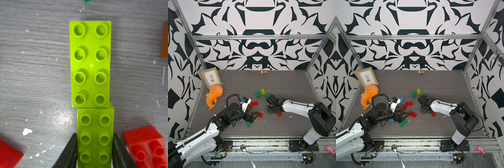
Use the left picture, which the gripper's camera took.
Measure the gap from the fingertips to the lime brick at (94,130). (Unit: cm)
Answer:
The distance separating the lime brick at (94,130) from the fingertips is 2.2 cm.
